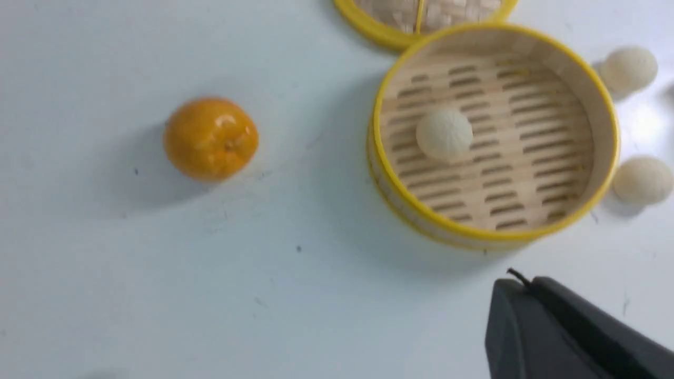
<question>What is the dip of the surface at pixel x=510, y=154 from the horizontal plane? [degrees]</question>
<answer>6</answer>
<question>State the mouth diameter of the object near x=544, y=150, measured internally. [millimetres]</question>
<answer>200</answer>
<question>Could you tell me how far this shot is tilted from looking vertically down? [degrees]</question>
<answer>18</answer>
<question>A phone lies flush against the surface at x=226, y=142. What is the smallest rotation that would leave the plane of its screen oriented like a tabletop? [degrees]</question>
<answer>46</answer>
